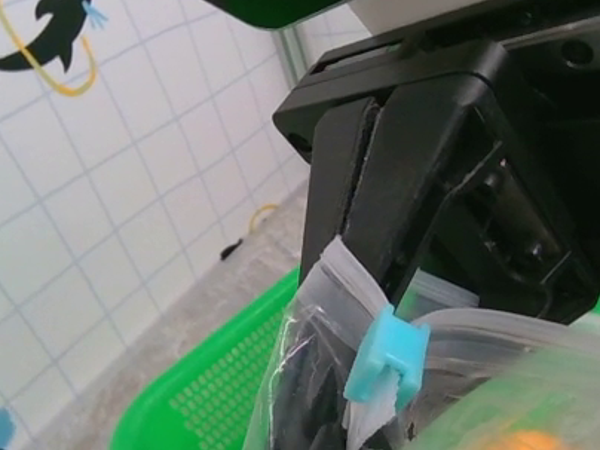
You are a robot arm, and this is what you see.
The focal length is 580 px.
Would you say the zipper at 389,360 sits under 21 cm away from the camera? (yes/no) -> yes
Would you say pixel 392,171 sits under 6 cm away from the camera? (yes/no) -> no
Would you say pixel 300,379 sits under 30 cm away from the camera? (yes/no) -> yes
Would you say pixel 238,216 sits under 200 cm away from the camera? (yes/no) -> yes
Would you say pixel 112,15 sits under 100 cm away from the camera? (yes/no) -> yes
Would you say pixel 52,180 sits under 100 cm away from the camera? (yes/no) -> yes
